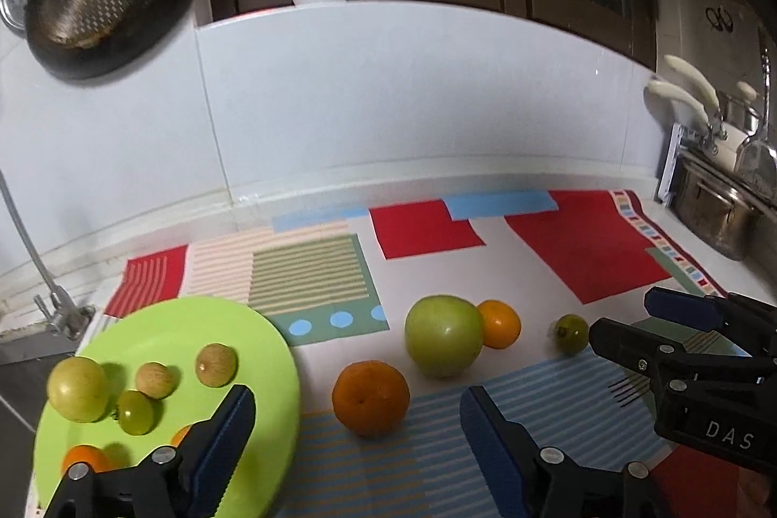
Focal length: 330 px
Exceeds 9.2 cm in width: the orange seen at (371, 394)? -> No.
Determine whether the green plate seen at (169, 332) or the orange seen at (371, 394) is closer to the camera. Tell me briefly. -> That would be the orange.
Please estimate how far the green fruit seen at (442, 324) lies from the orange seen at (371, 394). Tell me briefly. -> Close to 5.6 cm.
